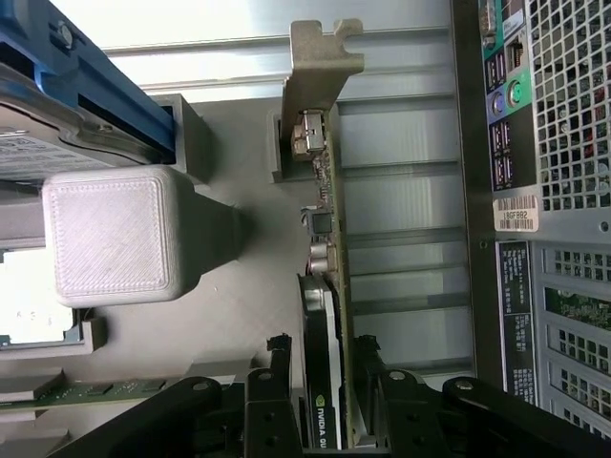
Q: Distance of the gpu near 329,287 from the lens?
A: 146 millimetres
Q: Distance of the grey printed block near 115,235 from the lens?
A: 75 millimetres
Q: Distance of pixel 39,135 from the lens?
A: 114 millimetres
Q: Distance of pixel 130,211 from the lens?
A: 75 millimetres
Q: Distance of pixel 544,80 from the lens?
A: 158 millimetres
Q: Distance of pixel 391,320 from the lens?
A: 225 millimetres
